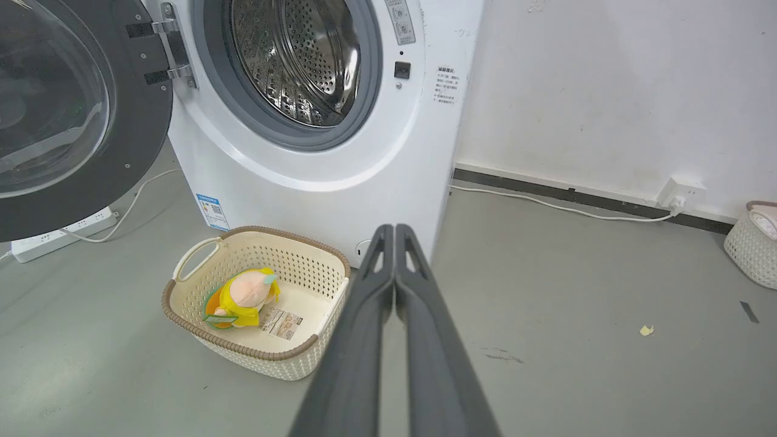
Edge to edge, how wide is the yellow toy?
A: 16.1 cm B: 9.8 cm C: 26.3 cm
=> B
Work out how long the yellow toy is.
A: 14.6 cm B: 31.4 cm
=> A
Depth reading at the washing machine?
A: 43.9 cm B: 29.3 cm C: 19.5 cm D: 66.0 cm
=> A
